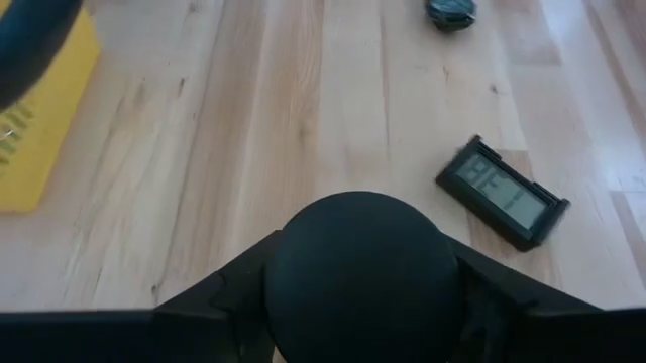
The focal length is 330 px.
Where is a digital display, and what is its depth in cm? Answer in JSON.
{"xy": [482, 175], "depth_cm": 18.4}
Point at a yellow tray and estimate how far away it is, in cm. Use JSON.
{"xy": [34, 122], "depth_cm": 17.6}
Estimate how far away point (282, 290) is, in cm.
7.3
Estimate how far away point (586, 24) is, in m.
0.255
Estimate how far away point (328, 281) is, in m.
0.073
